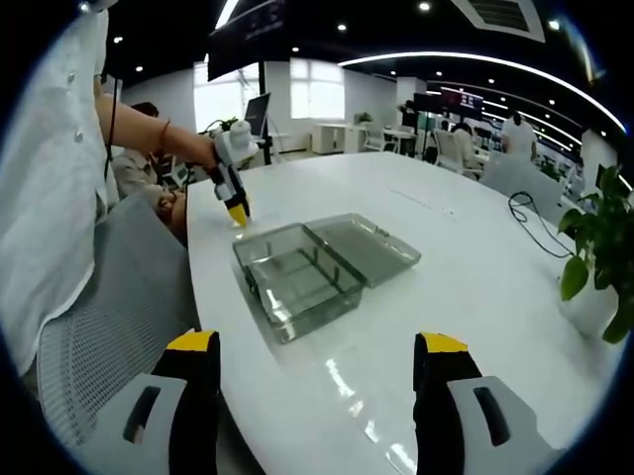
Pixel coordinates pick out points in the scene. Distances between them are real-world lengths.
Question: Find the distance between the spot at x=325, y=361 and the spot at x=390, y=258. Tell me briefly.
Answer: 0.173 meters

Question: distance camera the spot at x=390, y=258
Tell me briefly.
Answer: It's roughly 0.293 meters from the lens.

Question: Estimate the camera's range to the spot at x=279, y=405. Tell me briefly.
Answer: 0.148 meters, roughly.

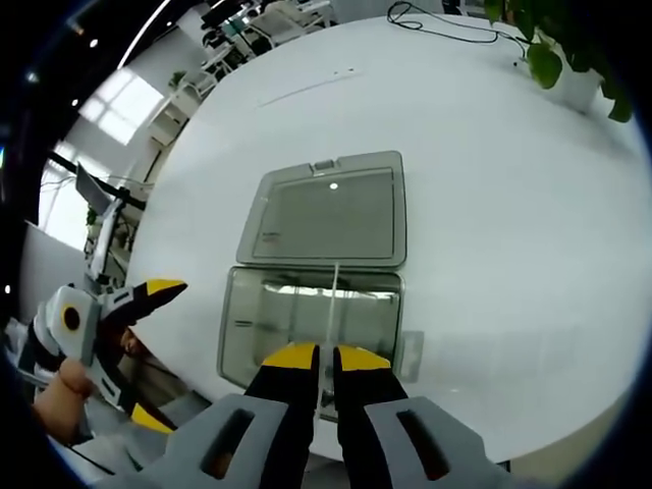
Question: Find the distance between the spot at x=193, y=207 and the spot at x=273, y=195. Tell me briefly.
Answer: 0.237 meters

Question: distance camera the spot at x=446, y=408
Tell me briefly.
Answer: It's roughly 0.124 meters from the lens.

Question: Estimate the camera's range to the spot at x=193, y=207. Tell me briefly.
Answer: 0.359 meters, roughly.

